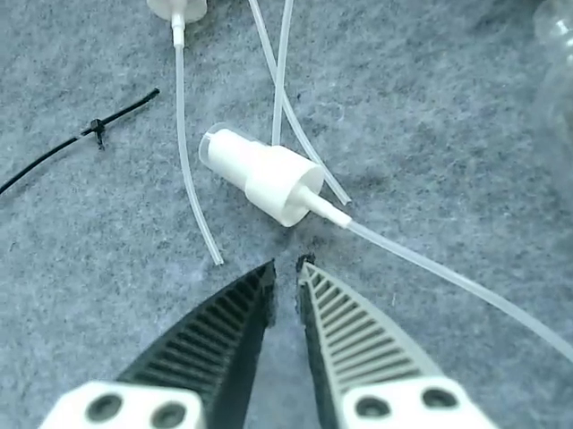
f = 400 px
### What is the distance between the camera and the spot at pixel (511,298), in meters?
Estimated at 0.120 meters.

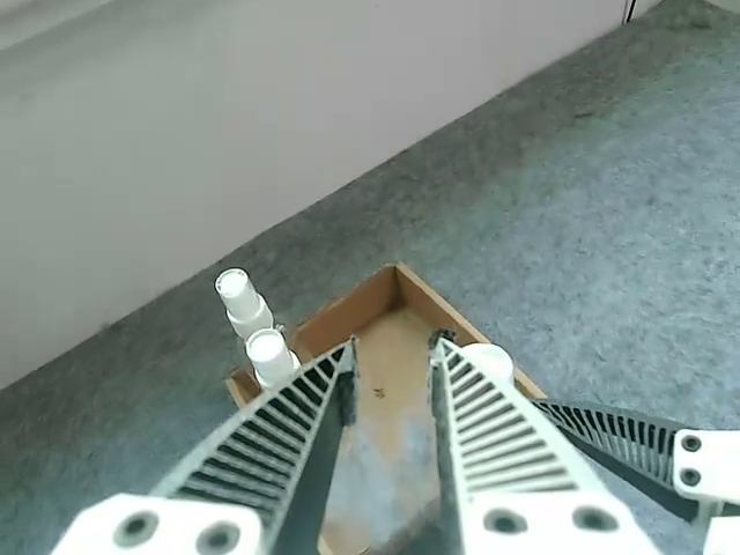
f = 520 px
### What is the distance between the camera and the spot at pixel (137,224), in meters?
Estimated at 0.444 meters.

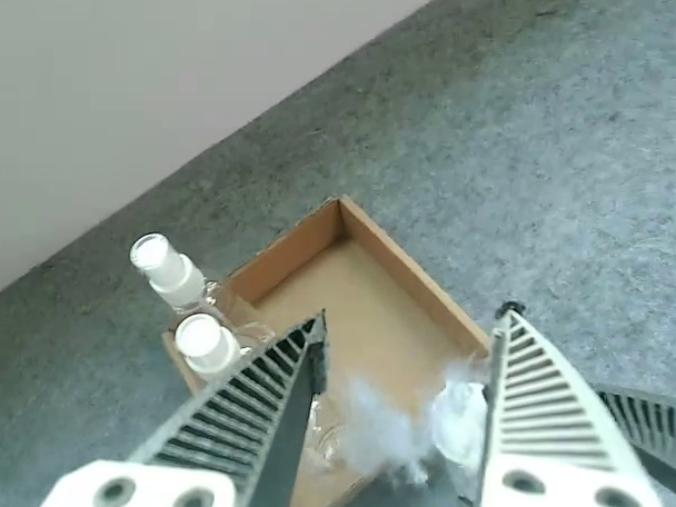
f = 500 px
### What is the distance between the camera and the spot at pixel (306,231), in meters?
Estimated at 0.353 meters.

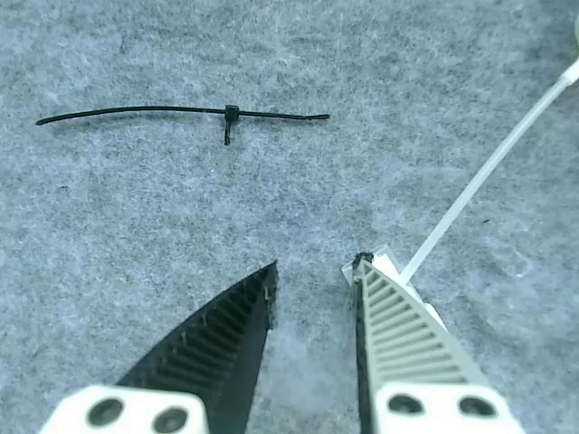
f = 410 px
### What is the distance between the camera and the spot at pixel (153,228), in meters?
Estimated at 0.157 meters.

